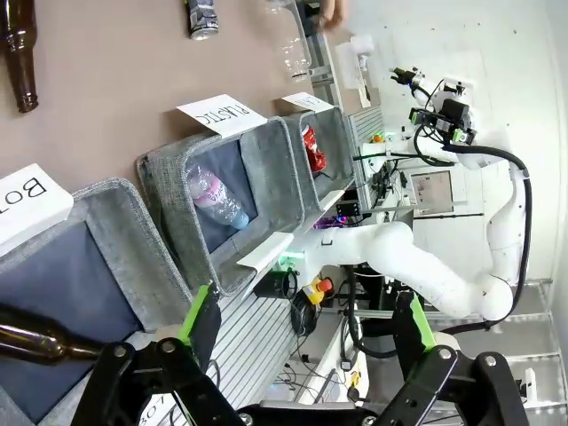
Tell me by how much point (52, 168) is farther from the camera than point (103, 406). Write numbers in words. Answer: Twenty-four centimetres
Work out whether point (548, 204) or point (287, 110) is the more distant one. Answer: Point (548, 204)
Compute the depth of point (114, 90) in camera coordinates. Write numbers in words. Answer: Thirty-nine centimetres
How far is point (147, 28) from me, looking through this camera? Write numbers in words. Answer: Forty-three centimetres
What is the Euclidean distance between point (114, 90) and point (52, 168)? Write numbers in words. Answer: Fifteen centimetres
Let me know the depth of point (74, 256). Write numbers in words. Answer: Thirty-three centimetres
